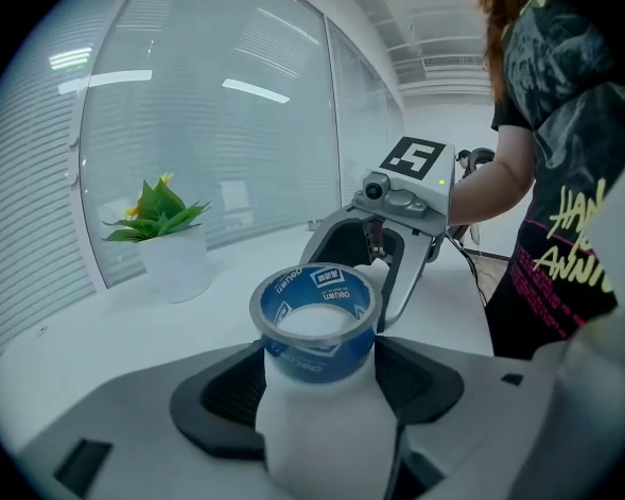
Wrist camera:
**how far the surface at (x=402, y=289) from the surface at (x=405, y=123)
[cm] Roughly is fine. Don't use digits.**
Three hundred six centimetres.

**the depth at the surface at (x=405, y=123) in cm? Roughly is fine. Don't use digits.**
One hundred ninety-three centimetres.

**The surface at (x=447, y=299) is how far from the camera in cm? Roughly is fine. Don't use digits.**
Seventeen centimetres.

**Depth comparison between the surface at (x=402, y=289) and the surface at (x=201, y=216): which is farther?**
The surface at (x=201, y=216).

**I want the one farther from the camera, the surface at (x=259, y=176) or the surface at (x=382, y=317).**
The surface at (x=259, y=176).

